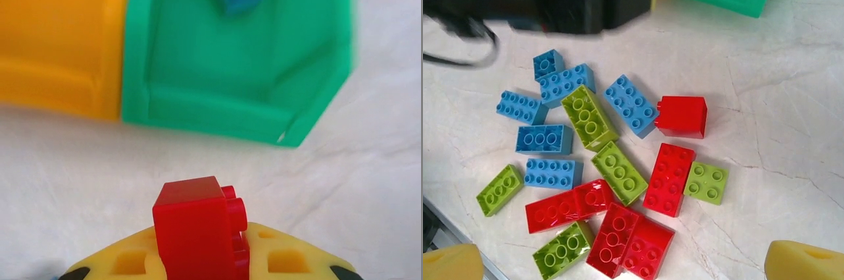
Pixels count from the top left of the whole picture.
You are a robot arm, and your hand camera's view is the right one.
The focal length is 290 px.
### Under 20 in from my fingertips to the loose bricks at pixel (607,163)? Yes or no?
Yes.

